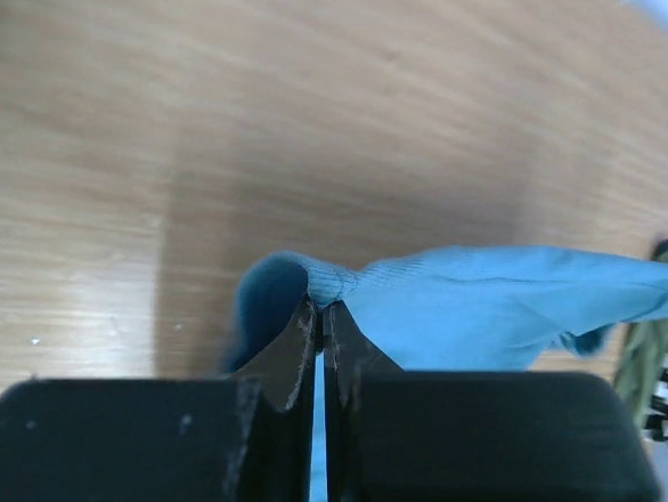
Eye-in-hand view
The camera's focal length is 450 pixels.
Prompt: What is the distance between the camera and the surface at [60, 167]? Don't use digits.
Response: twenty-five centimetres

Prompt: Of the surface at [149, 105] and the surface at [369, 132], which lies nearer to the camera?
Response: the surface at [149, 105]

Prompt: Is it more than 29 centimetres from the camera to the surface at [470, 199]? Reply YES or NO.
Response: YES

Prompt: Quick one: depth of the surface at [189, 64]? Don't use digits.
Response: twenty-eight centimetres

Prompt: From this vantage point, how far off is the surface at [511, 114]? Don't use digits.
Response: forty-two centimetres

Prompt: Give me the range from the camera to the surface at [14, 354]. Don't use digits.
Response: twenty-six centimetres

